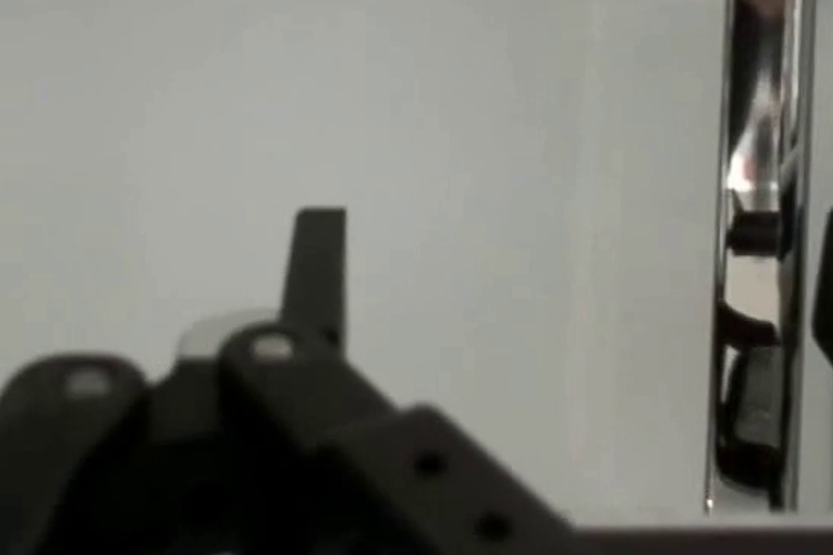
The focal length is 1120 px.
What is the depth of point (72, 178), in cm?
26.8
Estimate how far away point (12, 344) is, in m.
0.273
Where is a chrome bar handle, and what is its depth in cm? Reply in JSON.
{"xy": [766, 95], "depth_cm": 17.9}
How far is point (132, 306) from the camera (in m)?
0.259
